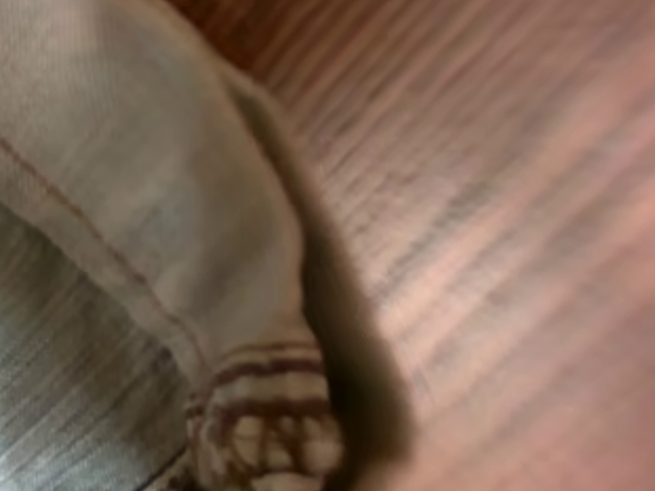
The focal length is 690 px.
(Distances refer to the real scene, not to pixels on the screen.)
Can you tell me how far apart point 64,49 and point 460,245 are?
2.59 inches

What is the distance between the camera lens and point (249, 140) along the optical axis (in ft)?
0.314

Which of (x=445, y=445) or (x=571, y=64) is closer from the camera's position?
(x=571, y=64)

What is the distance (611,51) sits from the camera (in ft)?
0.324

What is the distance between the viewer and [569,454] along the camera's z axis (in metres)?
0.135

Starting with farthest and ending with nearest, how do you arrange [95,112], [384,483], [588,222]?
1. [384,483]
2. [588,222]
3. [95,112]

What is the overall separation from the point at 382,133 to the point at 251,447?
0.048m

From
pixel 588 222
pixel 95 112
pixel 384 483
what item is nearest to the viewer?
pixel 95 112

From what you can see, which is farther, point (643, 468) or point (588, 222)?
point (643, 468)

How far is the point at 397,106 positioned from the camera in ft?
0.325

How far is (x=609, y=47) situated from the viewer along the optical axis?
99 mm

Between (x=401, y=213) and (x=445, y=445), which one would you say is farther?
(x=445, y=445)

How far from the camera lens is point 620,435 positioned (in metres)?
0.134

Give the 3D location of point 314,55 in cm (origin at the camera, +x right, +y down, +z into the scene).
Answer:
(-0.2, -2.6, 9.4)

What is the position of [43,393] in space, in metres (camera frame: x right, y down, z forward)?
(-0.047, 0.025, 0.109)

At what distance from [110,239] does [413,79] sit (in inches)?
1.95

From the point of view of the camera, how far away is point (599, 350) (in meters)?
0.124

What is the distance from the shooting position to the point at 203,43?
0.297 ft

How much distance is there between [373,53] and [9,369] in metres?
0.076

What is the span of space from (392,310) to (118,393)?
47 millimetres

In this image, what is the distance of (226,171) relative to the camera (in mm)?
95

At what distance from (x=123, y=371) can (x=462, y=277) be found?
57 millimetres

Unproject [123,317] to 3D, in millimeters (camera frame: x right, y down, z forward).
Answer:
(-32, 11, 104)
